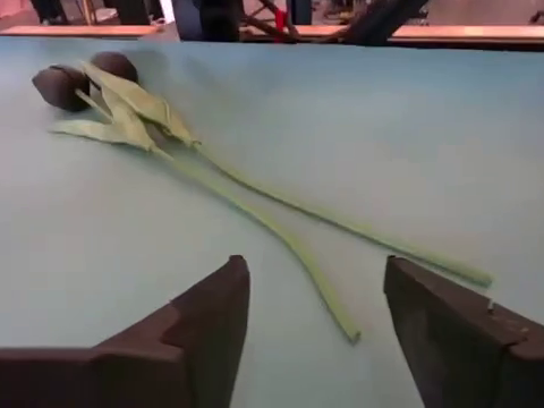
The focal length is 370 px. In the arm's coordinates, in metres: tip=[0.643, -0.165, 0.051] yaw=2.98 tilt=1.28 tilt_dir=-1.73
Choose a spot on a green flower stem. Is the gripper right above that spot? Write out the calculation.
Green flower stem: pixel (342, 317)
Where the gripper would land: (316, 344)
Offset right in the image: about 0.011 m
Offset up in the image: about 0.010 m
Image right, in the arm's axes = (cos(yaw), sin(yaw)) = (cos(2.98), sin(2.98)) = (-0.987, 0.161)
Image up, in the arm's axes = (-sin(yaw), cos(yaw)) = (-0.161, -0.987)
Move = offset right * image right + offset up * image up = 0.011 * (-0.987, 0.161) + 0.010 * (-0.161, -0.987) = (-0.012, -0.008) m
Goal = tip + move = (0.643, -0.165) + (-0.012, -0.008) = (0.631, -0.173) m
Distance to move = sqrt((-0.012)^2 + (-0.008)^2) = 0.014 m
Lined up (within 0.02 m)? 0.014 < 0.02, so yes
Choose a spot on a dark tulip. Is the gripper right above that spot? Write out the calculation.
Dark tulip: pixel (110, 61)
Where the gripper would land: (316, 344)
Offset right in the image: about -0.152 m
Offset up in the image: about 0.226 m
Image right, in the arm's axes = (cos(yaw), sin(yaw)) = (cos(2.98), sin(2.98)) = (-0.987, 0.161)
Image up, in the arm's axes = (-sin(yaw), cos(yaw)) = (-0.161, -0.987)
Move = offset right * image right + offset up * image up = -0.152 * (-0.987, 0.161) + 0.226 * (-0.161, -0.987) = (0.114, -0.248) m
Goal = tip + move = (0.643, -0.165) + (0.114, -0.248) = (0.757, -0.413) m
Distance to move = sqrt(0.114^2 + (-0.248)^2) = 0.273 m
Lined up (within 0.02 m)? 0.273 >= 0.02, so no
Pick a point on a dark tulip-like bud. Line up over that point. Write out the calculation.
Dark tulip-like bud: pixel (58, 81)
Where the gripper would land: (316, 344)
Offset right in the image: about -0.191 m
Offset up in the image: about 0.211 m
Image right, in the arm's axes = (cos(yaw), sin(yaw)) = (cos(2.98), sin(2.98)) = (-0.987, 0.161)
Image up, in the arm's axes = (-sin(yaw), cos(yaw)) = (-0.161, -0.987)
Move = offset right * image right + offset up * image up = -0.191 * (-0.987, 0.161) + 0.211 * (-0.161, -0.987) = (0.155, -0.239) m
Goal = tip + move = (0.643, -0.165) + (0.155, -0.239) = (0.798, -0.404) m
Distance to move = sqrt(0.155^2 + (-0.239)^2) = 0.285 m
Already lined up (within 0.02 m)? 0.285 >= 0.02, so no
